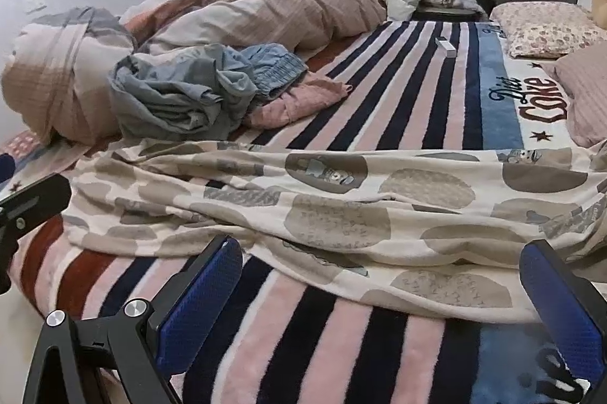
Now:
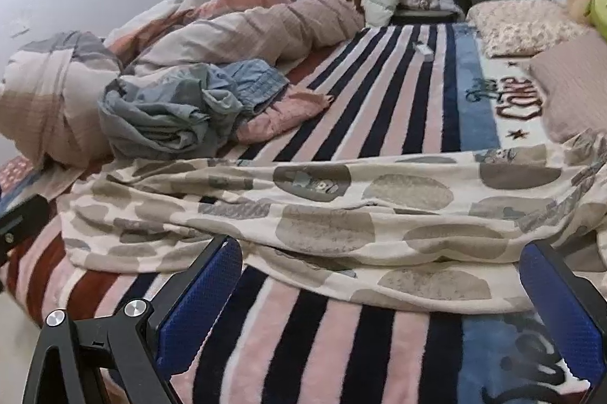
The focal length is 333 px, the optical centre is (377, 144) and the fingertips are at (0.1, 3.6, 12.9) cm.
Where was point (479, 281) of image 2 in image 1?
[499, 287]
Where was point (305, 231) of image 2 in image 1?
[316, 223]
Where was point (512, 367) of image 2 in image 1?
[530, 383]
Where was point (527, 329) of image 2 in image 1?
[548, 343]
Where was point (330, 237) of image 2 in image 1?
[342, 231]
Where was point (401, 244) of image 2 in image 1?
[418, 243]
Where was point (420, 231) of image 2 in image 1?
[439, 230]
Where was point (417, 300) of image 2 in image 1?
[432, 305]
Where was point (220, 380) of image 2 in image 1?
[212, 378]
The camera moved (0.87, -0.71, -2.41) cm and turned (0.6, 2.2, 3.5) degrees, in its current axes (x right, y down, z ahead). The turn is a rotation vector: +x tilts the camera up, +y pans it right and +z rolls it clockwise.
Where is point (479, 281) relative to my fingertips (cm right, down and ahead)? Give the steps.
Same point in image 1: (499, 287)
Lens distortion: too large to triangulate
Depth ≈ 29.6 cm
Right of the camera ≈ 9.9 cm
Down from the camera ≈ 13.4 cm
Offset = (right, down, depth) − fingertips = (9.9, 13.4, 29.6) − (0.1, 3.6, 12.9) = (9.8, 9.8, 16.7) cm
Would closing now pinch that exact spot? no
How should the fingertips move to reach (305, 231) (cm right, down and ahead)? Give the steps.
Same point in image 1: (316, 223)
Lens distortion: small
With the camera's turn undone = (316, 223) rotated by (-0.6, -2.2, -3.5) degrees = (308, 231)
Shift in x = 308 − 305 = 3 px, too small to triangulate
Depth ≈ 35.5 cm
Right of the camera ≈ -8.0 cm
Down from the camera ≈ 9.7 cm
Offset = (right, down, depth) − fingertips = (-8.0, 9.7, 35.5) − (0.1, 3.6, 12.9) = (-8.1, 6.1, 22.6) cm
Would closing now pinch that exact spot? no
